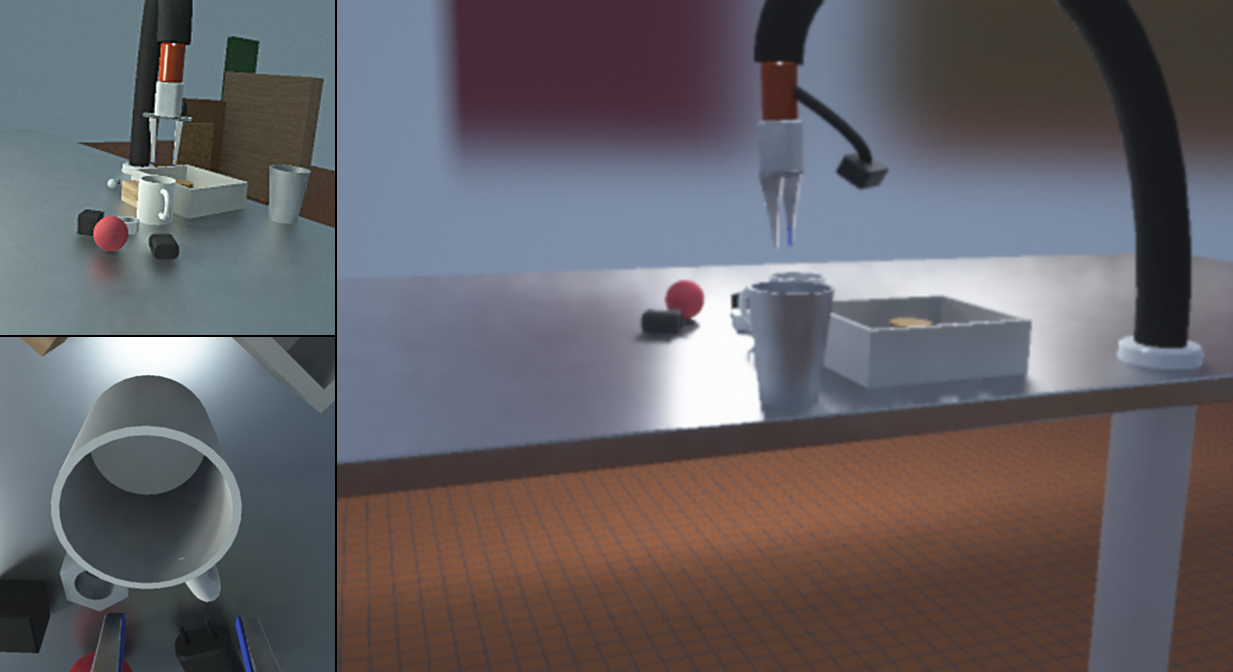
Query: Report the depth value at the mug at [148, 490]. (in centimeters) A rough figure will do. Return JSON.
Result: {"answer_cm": 21}
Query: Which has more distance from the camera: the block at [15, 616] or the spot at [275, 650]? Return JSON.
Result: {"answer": "spot at [275, 650]"}
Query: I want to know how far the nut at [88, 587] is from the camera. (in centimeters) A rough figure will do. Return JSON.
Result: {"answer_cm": 24}
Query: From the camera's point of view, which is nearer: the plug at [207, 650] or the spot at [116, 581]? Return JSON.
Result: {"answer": "spot at [116, 581]"}
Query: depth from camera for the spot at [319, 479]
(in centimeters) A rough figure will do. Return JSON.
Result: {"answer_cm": 22}
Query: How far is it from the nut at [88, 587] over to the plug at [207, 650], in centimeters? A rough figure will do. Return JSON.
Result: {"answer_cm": 9}
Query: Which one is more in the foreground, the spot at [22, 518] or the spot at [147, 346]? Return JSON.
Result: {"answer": "spot at [147, 346]"}
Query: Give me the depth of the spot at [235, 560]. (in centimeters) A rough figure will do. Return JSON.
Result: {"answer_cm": 25}
